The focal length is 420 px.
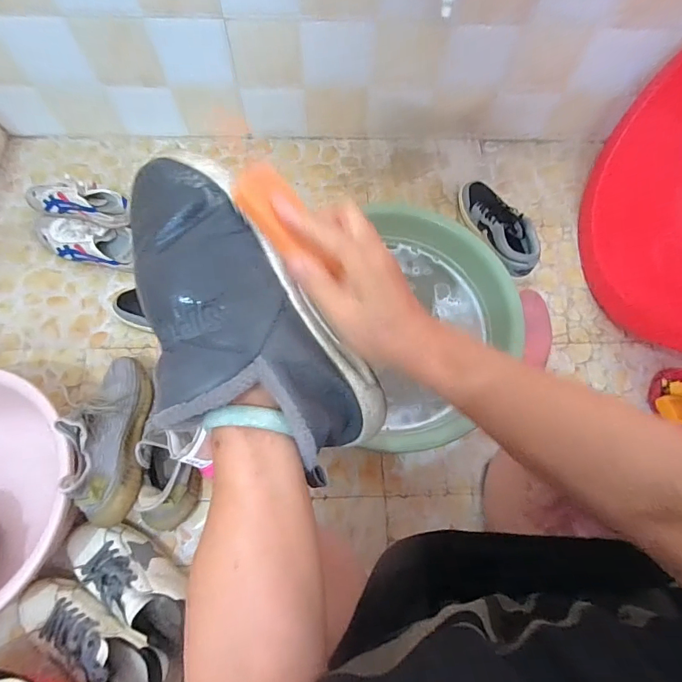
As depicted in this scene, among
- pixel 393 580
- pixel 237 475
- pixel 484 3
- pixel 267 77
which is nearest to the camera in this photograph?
pixel 237 475

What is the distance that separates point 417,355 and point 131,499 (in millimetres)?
584

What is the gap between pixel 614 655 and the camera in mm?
293

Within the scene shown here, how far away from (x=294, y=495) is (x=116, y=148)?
1099 millimetres

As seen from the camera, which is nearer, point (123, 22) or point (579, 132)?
point (123, 22)

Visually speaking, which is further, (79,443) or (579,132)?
(579,132)

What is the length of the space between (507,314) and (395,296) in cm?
50.6

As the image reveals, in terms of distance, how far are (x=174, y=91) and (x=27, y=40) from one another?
0.27 metres

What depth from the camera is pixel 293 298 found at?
31.2 cm

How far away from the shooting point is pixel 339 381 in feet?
1.02

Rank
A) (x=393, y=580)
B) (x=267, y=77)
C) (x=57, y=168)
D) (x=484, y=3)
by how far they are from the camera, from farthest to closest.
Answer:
(x=57, y=168) > (x=267, y=77) > (x=484, y=3) > (x=393, y=580)

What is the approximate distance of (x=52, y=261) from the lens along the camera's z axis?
909 mm

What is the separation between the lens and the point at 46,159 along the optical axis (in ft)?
3.24

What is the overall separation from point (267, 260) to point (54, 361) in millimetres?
735

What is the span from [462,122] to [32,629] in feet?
4.19

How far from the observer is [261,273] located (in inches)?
12.00

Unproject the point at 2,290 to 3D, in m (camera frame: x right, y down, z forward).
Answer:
(-0.712, -0.106, 0.875)

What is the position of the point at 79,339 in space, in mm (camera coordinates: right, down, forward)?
(-543, -3, 864)

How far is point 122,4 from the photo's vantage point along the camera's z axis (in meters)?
0.76

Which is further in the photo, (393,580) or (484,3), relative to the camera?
(484,3)

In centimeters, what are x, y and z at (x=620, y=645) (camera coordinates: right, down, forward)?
(19.7, 21.5, 29.3)

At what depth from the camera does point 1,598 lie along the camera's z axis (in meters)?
0.56

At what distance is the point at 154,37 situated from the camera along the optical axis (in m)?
0.82
